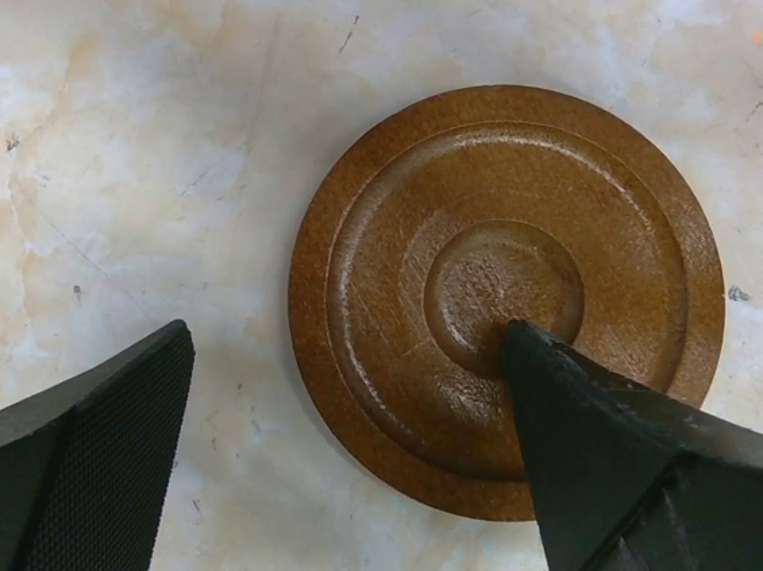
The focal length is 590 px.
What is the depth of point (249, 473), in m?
0.156
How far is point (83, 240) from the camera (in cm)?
16.2
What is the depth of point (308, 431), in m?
0.156
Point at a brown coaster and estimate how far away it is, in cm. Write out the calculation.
Pixel: (503, 209)
Endpoints: (320, 413), (676, 171)
Apparent size = √((676 - 320)² + (413 - 171)²) = 430 px
Actual size ≈ 11.1 cm
Distance from the camera = focal length × actual size / apparent size = 590 × 11.1 / 430 = 15.2 cm
